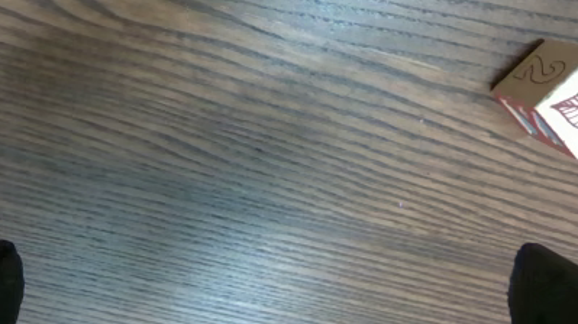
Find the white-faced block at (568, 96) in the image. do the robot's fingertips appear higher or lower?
Lower.
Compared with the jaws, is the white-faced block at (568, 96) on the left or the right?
Right.
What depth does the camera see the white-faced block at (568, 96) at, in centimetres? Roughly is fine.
Around 17 cm.
